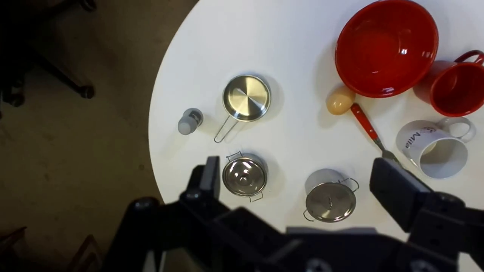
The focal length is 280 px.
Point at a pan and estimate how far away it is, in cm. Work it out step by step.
Position in the image: (247, 98)
Opposite edges: (224, 107), (264, 115)
Span in the image = sqrt((264 - 224)^2 + (115 - 107)^2) = 41 px
True span: about 8.6 cm
Depth = focal length * true span / span in the image = 280 * 8.6 / 41 = 58.7 cm
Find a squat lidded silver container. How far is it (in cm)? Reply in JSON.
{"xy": [245, 176], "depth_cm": 61.8}
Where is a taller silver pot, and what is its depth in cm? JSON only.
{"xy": [331, 202], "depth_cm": 53.0}
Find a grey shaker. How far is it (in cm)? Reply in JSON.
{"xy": [190, 121], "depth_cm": 55.9}
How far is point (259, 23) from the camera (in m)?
0.53
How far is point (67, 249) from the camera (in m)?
1.93
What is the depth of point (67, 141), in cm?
160.2
